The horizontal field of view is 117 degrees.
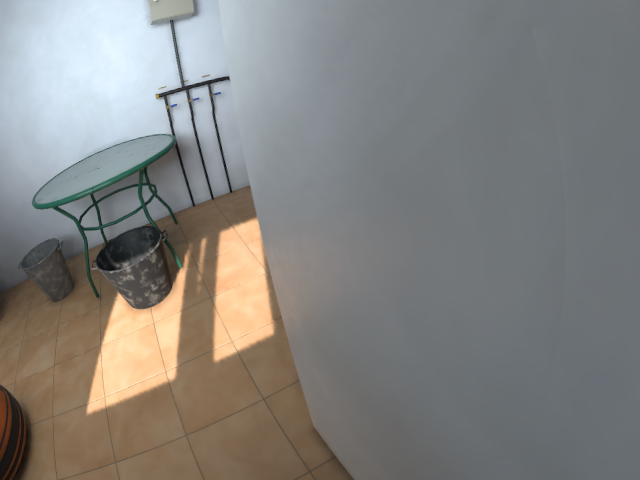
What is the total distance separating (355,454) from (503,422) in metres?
0.557

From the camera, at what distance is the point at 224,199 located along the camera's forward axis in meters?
2.478

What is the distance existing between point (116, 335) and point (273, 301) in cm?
86.7

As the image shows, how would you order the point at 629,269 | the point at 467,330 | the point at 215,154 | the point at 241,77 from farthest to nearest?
1. the point at 215,154
2. the point at 241,77
3. the point at 467,330
4. the point at 629,269

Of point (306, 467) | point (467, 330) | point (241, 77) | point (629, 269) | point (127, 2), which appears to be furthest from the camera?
point (127, 2)

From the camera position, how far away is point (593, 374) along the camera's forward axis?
0.310 feet

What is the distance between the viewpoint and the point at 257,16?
233 mm

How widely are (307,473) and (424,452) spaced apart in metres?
0.758

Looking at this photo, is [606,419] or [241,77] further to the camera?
[241,77]

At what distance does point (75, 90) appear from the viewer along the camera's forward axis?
1521 mm

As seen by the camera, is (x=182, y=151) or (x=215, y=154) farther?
(x=215, y=154)

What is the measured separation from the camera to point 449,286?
16.9 cm

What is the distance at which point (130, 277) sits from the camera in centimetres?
132.6

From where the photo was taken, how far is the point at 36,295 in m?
1.621

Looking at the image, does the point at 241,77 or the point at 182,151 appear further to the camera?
the point at 182,151

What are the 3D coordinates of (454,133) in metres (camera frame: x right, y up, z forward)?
(0.061, 0.048, 0.128)

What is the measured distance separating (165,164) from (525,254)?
248.7cm

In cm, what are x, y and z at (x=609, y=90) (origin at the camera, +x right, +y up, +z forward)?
(9.3, 4.8, 6.1)

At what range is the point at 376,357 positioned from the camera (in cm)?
29.3

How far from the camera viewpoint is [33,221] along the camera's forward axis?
1690 millimetres

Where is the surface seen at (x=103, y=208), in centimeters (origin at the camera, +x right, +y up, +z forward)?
(-167.7, 24.4, 201.5)

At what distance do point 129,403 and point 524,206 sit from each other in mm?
1450

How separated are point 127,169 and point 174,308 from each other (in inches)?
29.27
